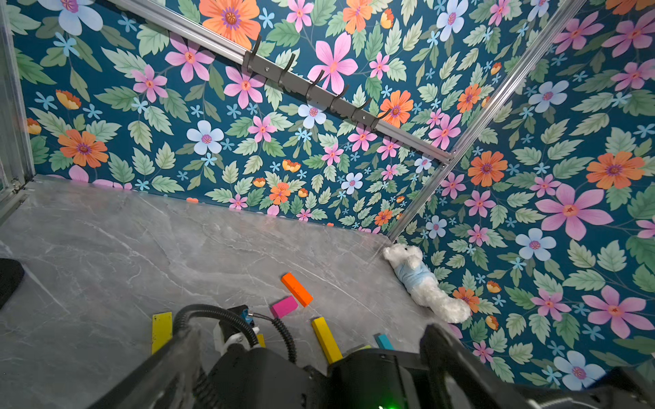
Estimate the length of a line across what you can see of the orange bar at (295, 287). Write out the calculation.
Real size ≈ 9.0 cm
Edge pixels: (284, 275), (309, 303)
Apparent size = √((309 - 284)² + (303 - 275)²) = 38 px
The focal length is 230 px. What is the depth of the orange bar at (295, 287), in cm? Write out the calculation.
Distance = focal length × real size / apparent size = 230 × 9.0 / 38 = 54.5 cm
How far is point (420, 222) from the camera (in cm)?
97.6
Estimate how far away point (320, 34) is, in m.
0.53
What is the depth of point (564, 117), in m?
0.64
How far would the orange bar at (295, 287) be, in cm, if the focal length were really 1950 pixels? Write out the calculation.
Distance = focal length × real size / apparent size = 1950 × 9.0 / 38 = 461.8 cm
